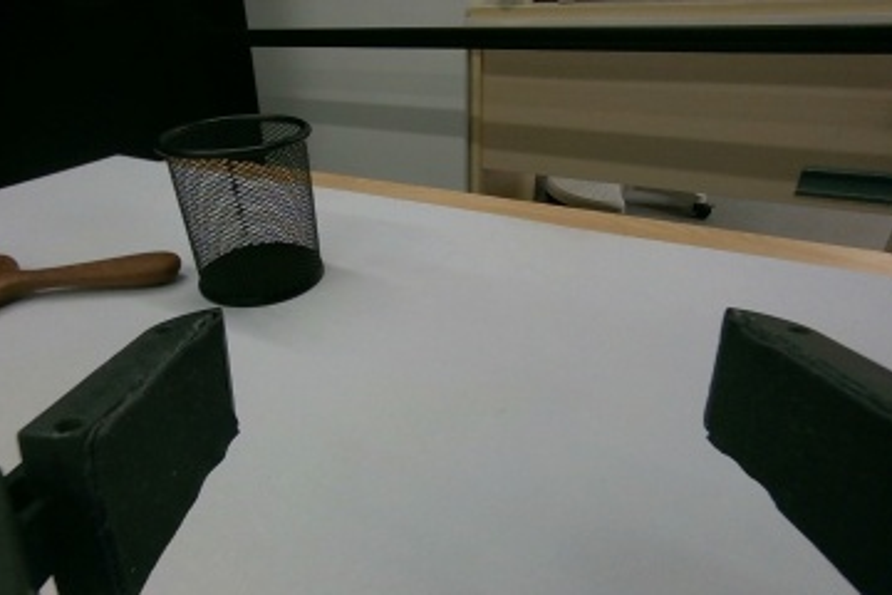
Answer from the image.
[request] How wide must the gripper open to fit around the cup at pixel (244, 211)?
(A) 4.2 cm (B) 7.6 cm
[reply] B
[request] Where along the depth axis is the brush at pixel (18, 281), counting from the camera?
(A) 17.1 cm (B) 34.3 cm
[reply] B
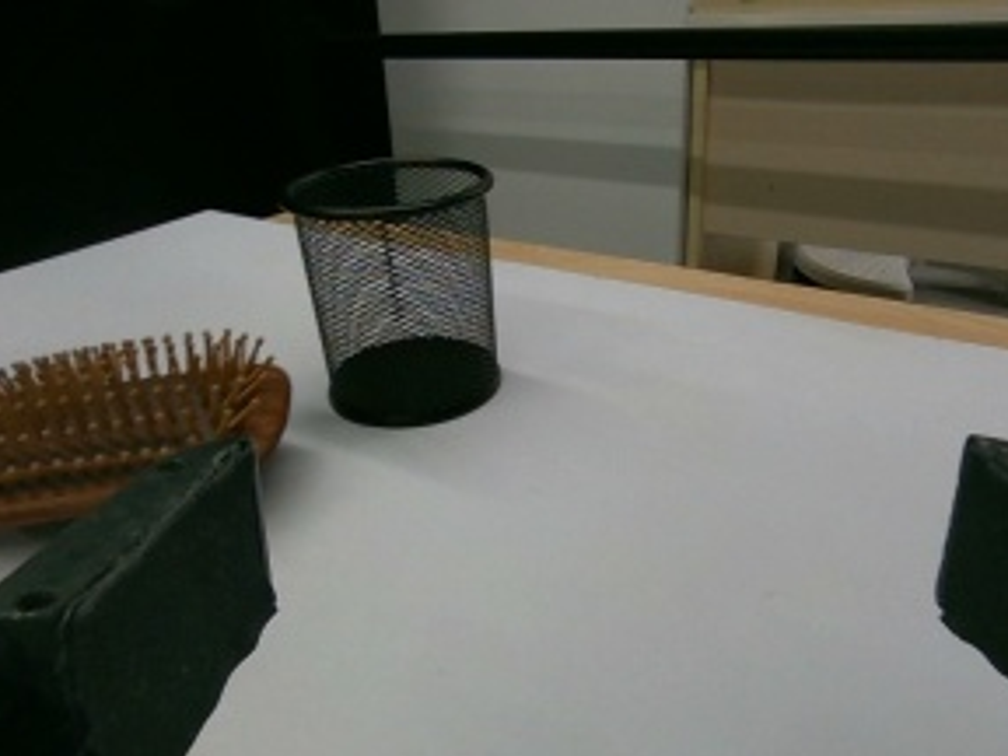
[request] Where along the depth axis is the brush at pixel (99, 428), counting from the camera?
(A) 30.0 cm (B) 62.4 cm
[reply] A
